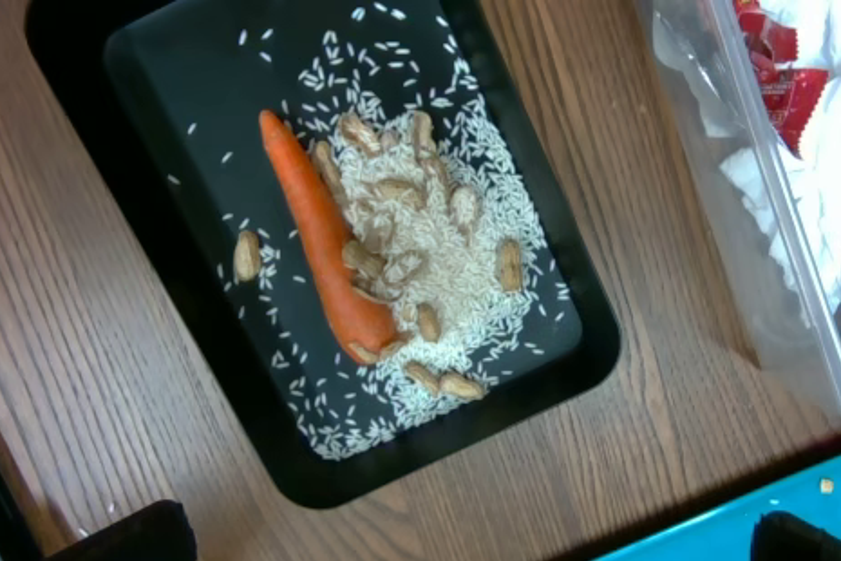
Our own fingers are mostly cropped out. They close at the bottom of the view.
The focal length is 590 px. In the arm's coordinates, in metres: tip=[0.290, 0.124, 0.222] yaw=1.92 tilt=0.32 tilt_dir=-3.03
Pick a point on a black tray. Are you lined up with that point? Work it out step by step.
Black tray: pixel (76, 42)
Spot straight below the gripper: (441, 329)
Gap right in the picture ~ -0.182 m
Gap up in the picture ~ 0.144 m
Picture right, in the arm's axes = (cos(yaw), sin(yaw)) = (cos(1.92), sin(1.92)) = (-0.342, 0.940)
Picture up, in the arm's axes = (-sin(yaw), cos(yaw)) = (-0.940, -0.342)
Move = gap right * picture right + gap up * picture up = -0.182 * (-0.342, 0.940) + 0.144 * (-0.940, -0.342) = (-0.073, -0.220) m
Target = tip + move = (0.290, 0.124) + (-0.073, -0.220) = (0.217, -0.096) m
Distance to move = sqrt((-0.073)**2 + (-0.220)**2) = 0.232 m
Lined up (within 0.02 m)? 0.232 >= 0.02, so no
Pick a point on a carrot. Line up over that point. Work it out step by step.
Carrot: pixel (360, 323)
Spot straight below the gripper: (441, 329)
Gap right in the picture ~ -0.043 m
Gap up in the picture ~ 0.005 m
Picture right, in the arm's axes = (cos(yaw), sin(yaw)) = (cos(1.92), sin(1.92)) = (-0.342, 0.940)
Picture up, in the arm's axes = (-sin(yaw), cos(yaw)) = (-0.940, -0.342)
Move = gap right * picture right + gap up * picture up = -0.043 * (-0.342, 0.940) + 0.005 * (-0.940, -0.342) = (0.010, -0.042) m
Target = tip + move = (0.290, 0.124) + (0.010, -0.042) = (0.300, 0.082) m
Distance to move = sqrt(0.010**2 + (-0.042)**2) = 0.043 m
Lined up before moving (within 0.02 m)? 0.043 >= 0.02, so no
